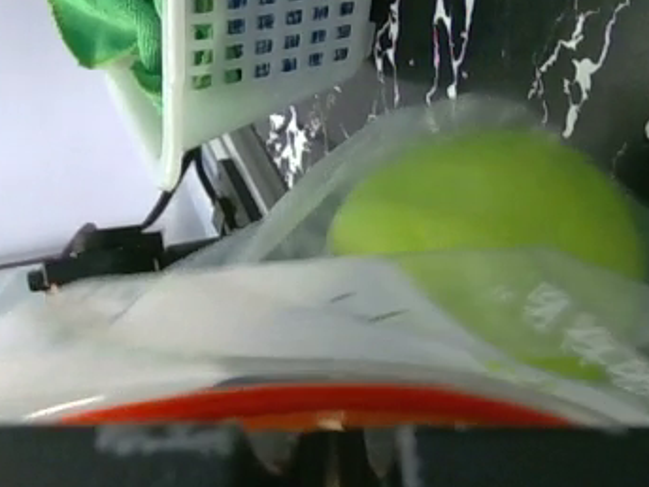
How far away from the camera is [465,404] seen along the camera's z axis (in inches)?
3.45

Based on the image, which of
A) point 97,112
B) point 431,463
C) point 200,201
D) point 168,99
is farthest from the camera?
point 97,112

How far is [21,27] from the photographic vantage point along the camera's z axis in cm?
66.5

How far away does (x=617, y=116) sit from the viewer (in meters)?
0.212

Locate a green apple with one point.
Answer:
(489,208)

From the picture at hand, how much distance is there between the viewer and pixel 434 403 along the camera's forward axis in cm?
8.7

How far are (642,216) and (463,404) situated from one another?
0.145 m

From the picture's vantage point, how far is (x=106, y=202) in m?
0.839

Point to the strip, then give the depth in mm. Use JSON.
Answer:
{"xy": [299, 406], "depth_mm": 86}

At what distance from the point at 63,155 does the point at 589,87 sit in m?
0.662

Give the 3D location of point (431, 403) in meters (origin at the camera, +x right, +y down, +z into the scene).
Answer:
(0.012, 0.018, 0.087)

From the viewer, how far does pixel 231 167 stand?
22.31 inches

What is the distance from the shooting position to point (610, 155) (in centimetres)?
21.7

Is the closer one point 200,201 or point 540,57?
point 540,57

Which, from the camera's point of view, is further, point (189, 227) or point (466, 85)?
point (189, 227)

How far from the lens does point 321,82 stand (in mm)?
329

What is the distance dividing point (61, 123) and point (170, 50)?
21.15 inches

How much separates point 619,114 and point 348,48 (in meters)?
0.144

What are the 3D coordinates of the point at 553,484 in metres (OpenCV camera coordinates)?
(0.010, 0.011, 0.033)
